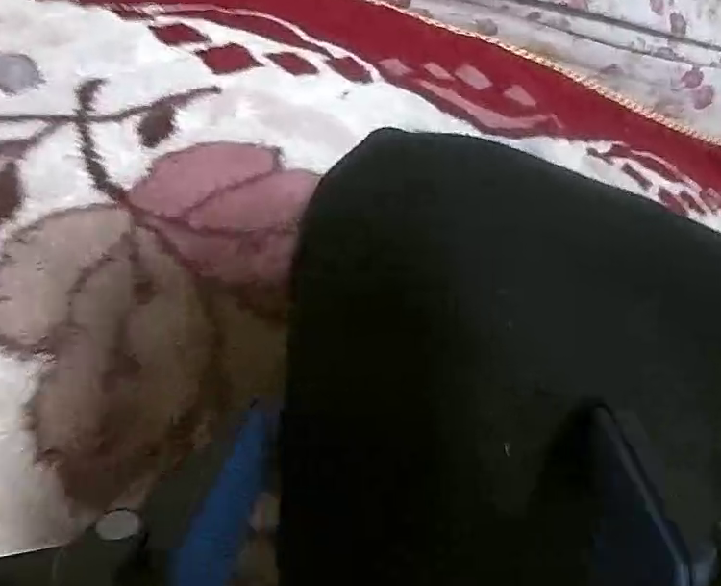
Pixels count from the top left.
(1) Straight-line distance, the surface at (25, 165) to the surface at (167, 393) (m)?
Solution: 0.092 meters
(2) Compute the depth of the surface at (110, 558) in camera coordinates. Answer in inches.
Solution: 2.8 inches
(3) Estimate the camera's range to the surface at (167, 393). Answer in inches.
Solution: 5.9 inches
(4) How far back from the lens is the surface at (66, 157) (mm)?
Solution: 179 millimeters
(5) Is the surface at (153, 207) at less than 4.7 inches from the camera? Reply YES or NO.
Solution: NO
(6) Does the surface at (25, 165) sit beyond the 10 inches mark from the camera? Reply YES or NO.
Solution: NO
